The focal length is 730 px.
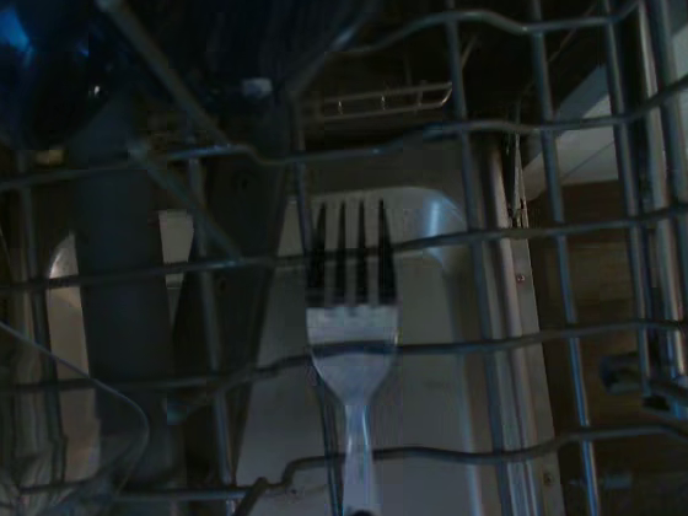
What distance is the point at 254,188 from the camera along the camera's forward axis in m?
0.222

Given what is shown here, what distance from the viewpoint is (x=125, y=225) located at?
20.3 centimetres

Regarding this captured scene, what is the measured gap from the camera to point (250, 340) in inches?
9.13

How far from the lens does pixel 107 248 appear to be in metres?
0.202

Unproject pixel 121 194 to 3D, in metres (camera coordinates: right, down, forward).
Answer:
(-0.061, -0.017, 0.203)

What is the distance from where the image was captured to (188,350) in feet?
0.733

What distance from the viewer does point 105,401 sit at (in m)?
0.203

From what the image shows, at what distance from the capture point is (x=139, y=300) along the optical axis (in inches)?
8.06

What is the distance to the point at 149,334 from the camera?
206 millimetres

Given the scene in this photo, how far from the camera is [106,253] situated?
0.202m
